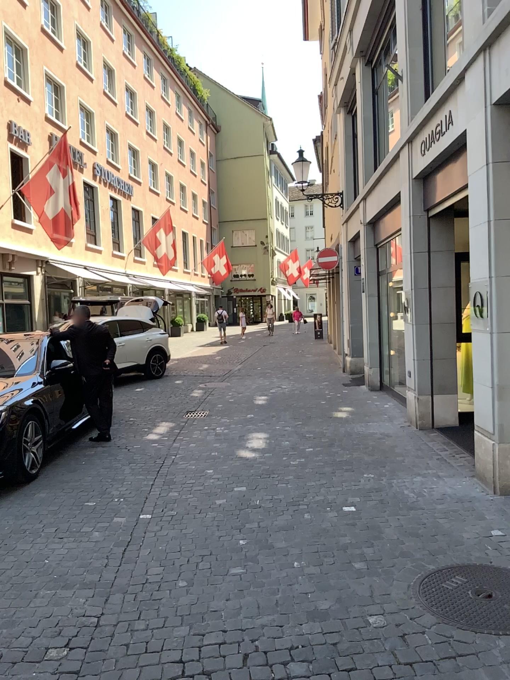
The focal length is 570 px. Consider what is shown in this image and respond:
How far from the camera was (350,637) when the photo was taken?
2.73m

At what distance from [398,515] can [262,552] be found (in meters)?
1.13

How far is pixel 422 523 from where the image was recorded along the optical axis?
13.3 ft

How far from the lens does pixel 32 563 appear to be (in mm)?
3727

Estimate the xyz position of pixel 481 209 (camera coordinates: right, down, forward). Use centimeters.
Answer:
(182, -104, 461)

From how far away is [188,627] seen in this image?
2.91 metres

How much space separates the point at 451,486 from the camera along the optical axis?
4785mm

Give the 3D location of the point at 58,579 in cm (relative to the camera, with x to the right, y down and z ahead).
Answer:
(-122, 148, 349)

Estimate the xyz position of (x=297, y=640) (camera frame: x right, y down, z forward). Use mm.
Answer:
(200, 1455, 2736)

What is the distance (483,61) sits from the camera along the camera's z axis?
14.9ft

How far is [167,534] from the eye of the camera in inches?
163

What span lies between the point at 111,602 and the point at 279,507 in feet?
5.52

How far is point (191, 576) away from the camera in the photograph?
345 centimetres

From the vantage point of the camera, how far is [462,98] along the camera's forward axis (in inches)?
196
